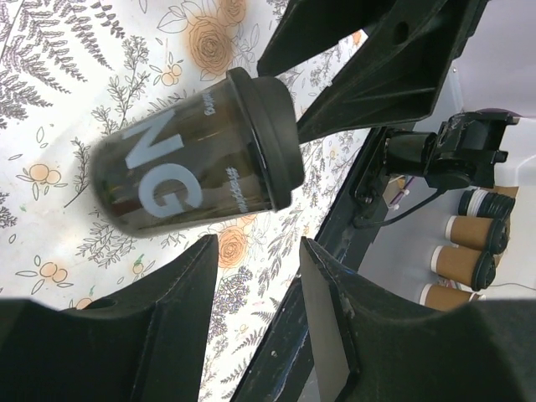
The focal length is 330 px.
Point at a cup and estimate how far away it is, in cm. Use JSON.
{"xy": [214, 158], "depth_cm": 15.8}
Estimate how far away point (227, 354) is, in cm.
32.7
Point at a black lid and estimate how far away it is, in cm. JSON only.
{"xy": [265, 100], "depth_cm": 15.6}
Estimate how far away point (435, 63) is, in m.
0.162
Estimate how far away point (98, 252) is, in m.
0.224
